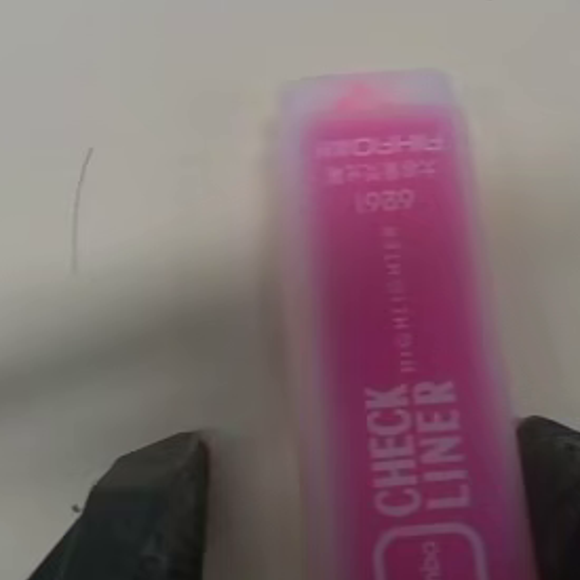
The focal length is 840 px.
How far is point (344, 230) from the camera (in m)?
0.10
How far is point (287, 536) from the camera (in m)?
0.10
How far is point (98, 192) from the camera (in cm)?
11.4
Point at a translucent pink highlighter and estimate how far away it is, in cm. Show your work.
Position in the image: (408, 492)
Opposite edges: (308, 499), (519, 476)
Apparent span = √((519 - 308)² + (499 - 476)²) = 212 px
Real span ≈ 2.2 cm
Distance from the camera = focal length × real span / apparent span = 840 × 2.2 / 212 = 8.7 cm
